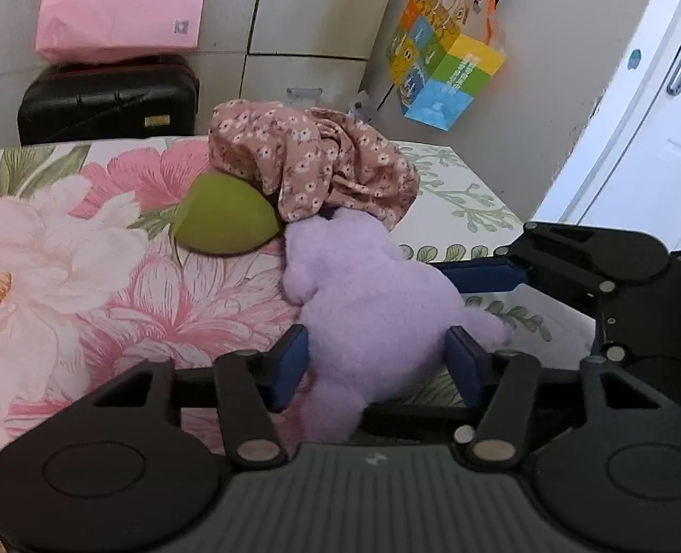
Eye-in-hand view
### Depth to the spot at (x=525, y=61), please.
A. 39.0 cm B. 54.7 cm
B

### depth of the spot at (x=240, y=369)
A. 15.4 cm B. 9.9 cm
B

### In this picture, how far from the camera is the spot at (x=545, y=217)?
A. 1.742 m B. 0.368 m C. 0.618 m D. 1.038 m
C

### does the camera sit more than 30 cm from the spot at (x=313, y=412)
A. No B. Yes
A

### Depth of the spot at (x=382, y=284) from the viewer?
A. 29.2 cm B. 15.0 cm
B

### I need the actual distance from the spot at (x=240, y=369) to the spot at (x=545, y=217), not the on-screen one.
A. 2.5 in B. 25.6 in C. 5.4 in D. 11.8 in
B

